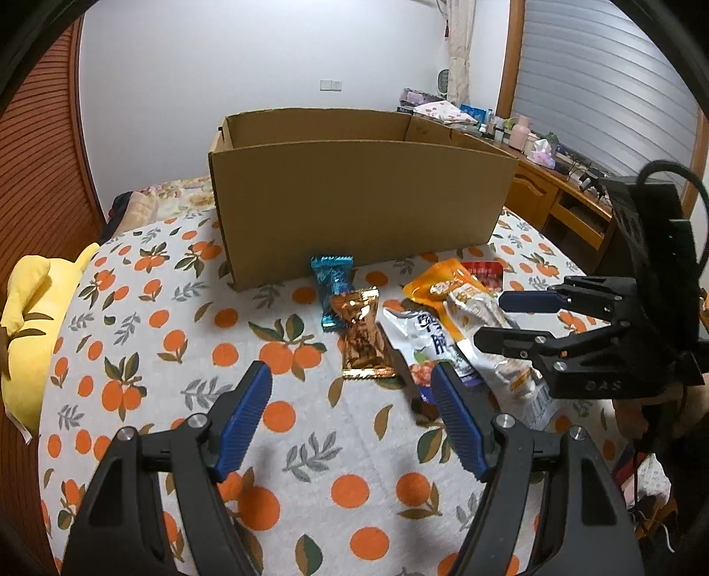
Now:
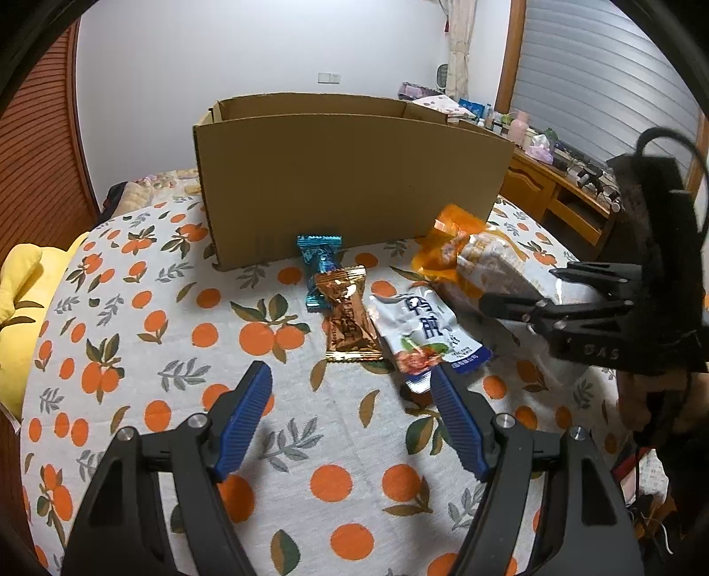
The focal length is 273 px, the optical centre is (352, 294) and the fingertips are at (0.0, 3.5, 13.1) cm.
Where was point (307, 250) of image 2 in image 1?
[321, 271]
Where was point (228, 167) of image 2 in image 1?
[243, 193]
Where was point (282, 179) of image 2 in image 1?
[295, 204]
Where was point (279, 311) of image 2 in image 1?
[296, 331]
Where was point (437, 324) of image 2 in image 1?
[445, 342]
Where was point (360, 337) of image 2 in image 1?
[374, 355]
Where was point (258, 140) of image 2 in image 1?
[272, 168]
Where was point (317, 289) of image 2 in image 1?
[332, 310]
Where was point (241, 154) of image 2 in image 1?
[255, 181]
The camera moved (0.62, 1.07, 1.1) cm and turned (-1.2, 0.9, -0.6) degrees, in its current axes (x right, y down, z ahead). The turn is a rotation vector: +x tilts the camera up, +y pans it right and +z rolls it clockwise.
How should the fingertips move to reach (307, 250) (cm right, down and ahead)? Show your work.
Match in image 1: (321, 271)
Lens distortion: small
Corrected for the turn = (321, 271) rotated by (1.2, -0.9, 0.6) degrees = (317, 265)
Shift in y = 265 - 250 = 15 px
Pixels from centre = 265 - 294 = -29 px
Depth = (focal length * move down - pixels from centre * move ahead) / shift = (273 * 1.07 - (-29) * 1.1) / 15 = (292.11 - (-31.9)) / 15 = 324.01 / 15 = 21.6 cm
Right of the camera = (x - centre x) * depth / focal length = (307 - 352) * 21.6 / 273 = -3.6 cm
Down from the camera = (y - centre y) * depth / focal length = (250 - 294) * 21.6 / 273 = -3.5 cm
From the fingertips = (right, down, depth) - fingertips = (-3.6, -3.5, 21.6) - (0.0, 3.5, 13.1) = (-3.6, -7.0, 8.5) cm
Between the fingers? no
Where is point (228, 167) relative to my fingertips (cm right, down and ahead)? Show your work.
Match in image 1: (243, 193)
Lens distortion: too large to triangulate
Estimated depth ≈ 15.1 cm
Right of the camera ≈ -8.1 cm
Down from the camera ≈ -8.3 cm
From the fingertips = (right, down, depth) - fingertips = (-8.1, -8.3, 15.1) - (0.0, 3.5, 13.1) = (-8.1, -11.8, 2.0) cm
Between the fingers? no
